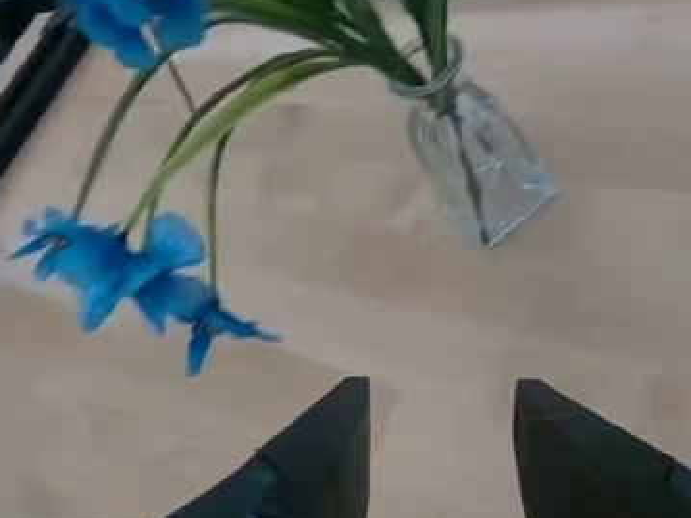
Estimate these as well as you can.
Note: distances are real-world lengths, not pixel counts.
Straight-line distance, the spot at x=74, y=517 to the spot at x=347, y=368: 8.3 in.
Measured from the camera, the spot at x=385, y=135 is 17.1 in away.
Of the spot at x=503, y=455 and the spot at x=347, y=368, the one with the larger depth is the spot at x=347, y=368.
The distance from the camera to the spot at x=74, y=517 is 16.0 in.
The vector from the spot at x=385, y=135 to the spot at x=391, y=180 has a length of 1.6 in.
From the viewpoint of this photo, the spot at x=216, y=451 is 14.8 in away.
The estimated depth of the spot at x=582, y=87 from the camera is 14.7 in.
